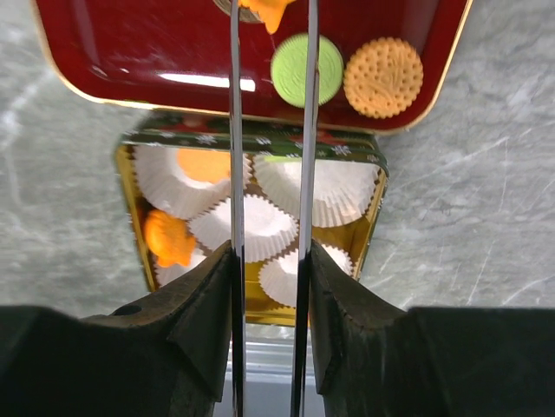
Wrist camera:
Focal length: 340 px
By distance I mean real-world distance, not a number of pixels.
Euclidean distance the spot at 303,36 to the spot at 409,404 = 21 cm
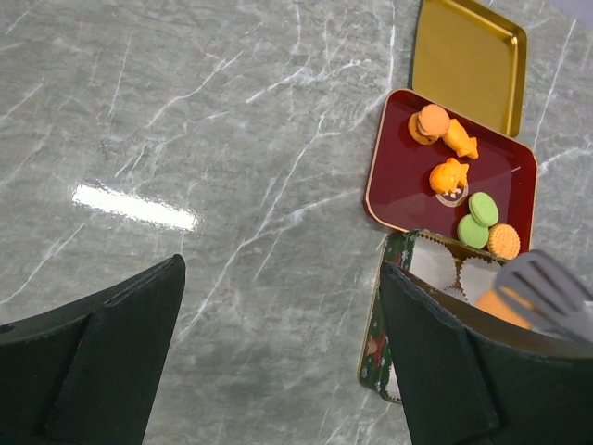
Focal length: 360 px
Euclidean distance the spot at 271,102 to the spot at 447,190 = 23 cm
